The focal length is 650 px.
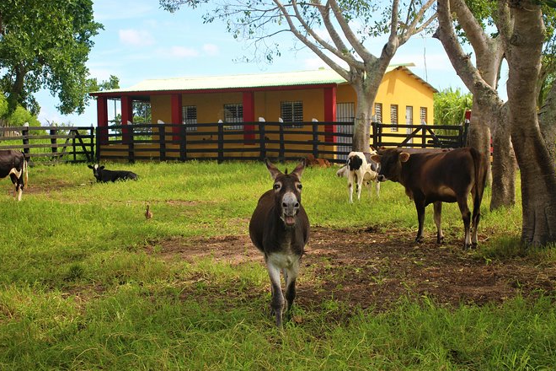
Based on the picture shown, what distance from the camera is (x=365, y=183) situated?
15035mm

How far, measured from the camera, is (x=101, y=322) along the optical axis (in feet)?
19.2

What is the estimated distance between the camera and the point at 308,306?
642 centimetres

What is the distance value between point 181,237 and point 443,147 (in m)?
12.8

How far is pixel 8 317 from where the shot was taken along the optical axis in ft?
21.0

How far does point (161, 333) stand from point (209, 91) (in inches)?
928

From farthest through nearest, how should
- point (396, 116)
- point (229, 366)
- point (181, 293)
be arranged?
point (396, 116)
point (181, 293)
point (229, 366)

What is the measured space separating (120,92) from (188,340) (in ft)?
84.8

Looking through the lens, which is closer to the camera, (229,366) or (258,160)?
(229,366)

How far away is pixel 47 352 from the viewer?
5.27m

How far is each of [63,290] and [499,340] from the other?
187 inches

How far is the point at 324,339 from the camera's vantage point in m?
5.47

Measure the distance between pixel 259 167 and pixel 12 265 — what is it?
1341 cm

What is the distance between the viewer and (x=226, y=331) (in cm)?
551

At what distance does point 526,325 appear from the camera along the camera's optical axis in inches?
214

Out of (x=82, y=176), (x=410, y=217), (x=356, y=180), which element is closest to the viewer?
(x=410, y=217)

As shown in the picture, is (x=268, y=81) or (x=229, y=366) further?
(x=268, y=81)

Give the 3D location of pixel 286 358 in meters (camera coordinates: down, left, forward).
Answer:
(1.28, -0.07, 4.83)

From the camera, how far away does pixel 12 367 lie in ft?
16.4

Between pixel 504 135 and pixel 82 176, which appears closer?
pixel 504 135

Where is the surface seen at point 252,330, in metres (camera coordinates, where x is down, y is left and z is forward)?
(1.21, 0.22, 5.49)

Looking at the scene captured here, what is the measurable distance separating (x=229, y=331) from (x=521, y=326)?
2.39m

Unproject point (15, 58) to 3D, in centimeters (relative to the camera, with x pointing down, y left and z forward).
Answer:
(-633, 1310, 3264)
